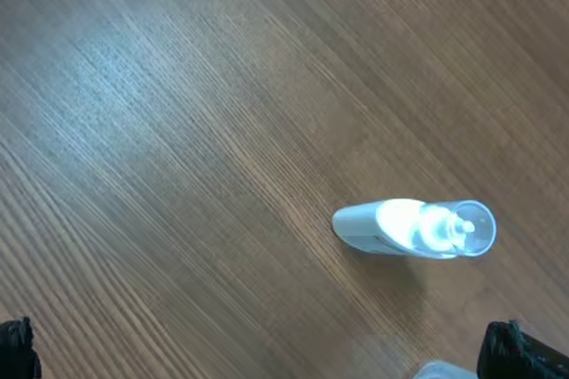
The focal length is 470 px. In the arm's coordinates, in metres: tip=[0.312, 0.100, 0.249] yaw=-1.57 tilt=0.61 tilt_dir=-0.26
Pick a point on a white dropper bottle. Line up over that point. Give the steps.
White dropper bottle: pixel (399, 225)
Where the gripper would land: (196, 270)
Error right in the picture ≈ 0.117 m
Error up in the picture ≈ 0.031 m
Picture right, in the arm's axes = (cos(yaw), sin(yaw)) = (cos(-1.57), sin(-1.57)) = (0.001, -1.000)
Picture up, in the arm's axes = (-sin(yaw), cos(yaw)) = (1.000, 0.001)
Move = error right * picture right + error up * picture up = 0.117 * (0.001, -1.000) + 0.031 * (1.000, 0.001) = (0.031, -0.117) m
Goal = tip + move = (0.312, 0.100) + (0.031, -0.117) = (0.343, -0.017) m
Length of the move = sqrt(0.031^2 + (-0.117)^2) = 0.121 m
Lined up to begin with (within 0.02 m)? 0.121 >= 0.02, so no
